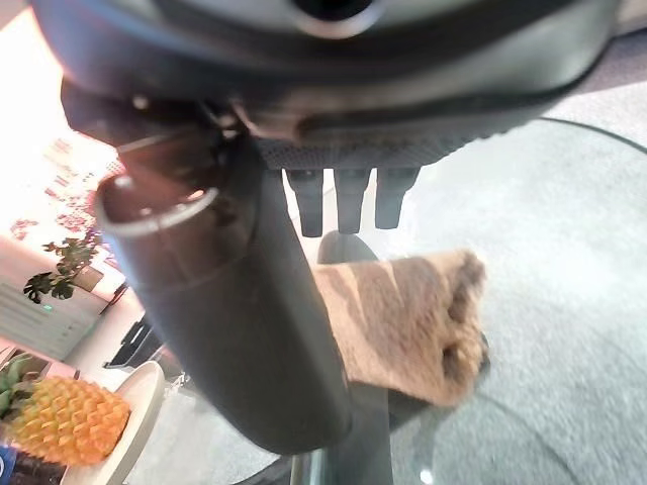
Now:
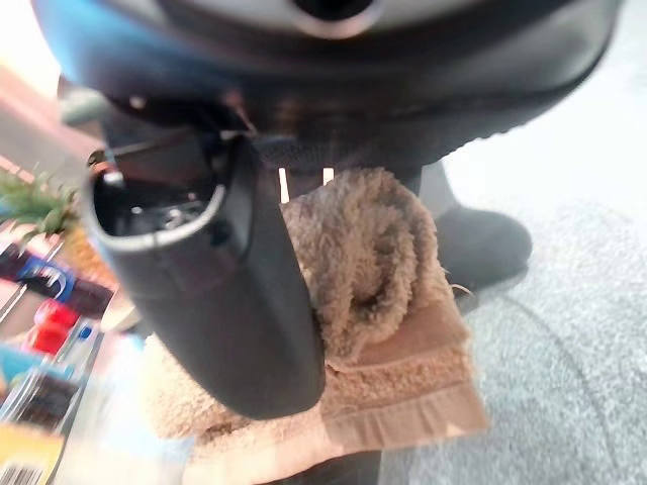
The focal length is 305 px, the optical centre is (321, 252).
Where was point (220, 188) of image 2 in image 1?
moved
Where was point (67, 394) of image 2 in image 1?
out of view
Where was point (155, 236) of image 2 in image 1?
moved
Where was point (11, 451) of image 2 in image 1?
out of view
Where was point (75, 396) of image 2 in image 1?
out of view
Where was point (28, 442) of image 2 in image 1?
out of view
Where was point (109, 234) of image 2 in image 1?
on the gripper
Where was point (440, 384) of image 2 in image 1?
out of view
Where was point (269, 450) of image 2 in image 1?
out of view
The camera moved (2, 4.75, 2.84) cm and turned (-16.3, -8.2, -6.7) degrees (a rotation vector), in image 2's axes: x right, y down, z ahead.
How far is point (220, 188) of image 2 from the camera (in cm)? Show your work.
Same point in image 1: it moved, so can't triangulate
Depth ≈ 5.8 cm
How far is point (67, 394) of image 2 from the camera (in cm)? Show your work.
Same point in image 1: out of view, so can't triangulate
Depth ≈ 42.3 cm
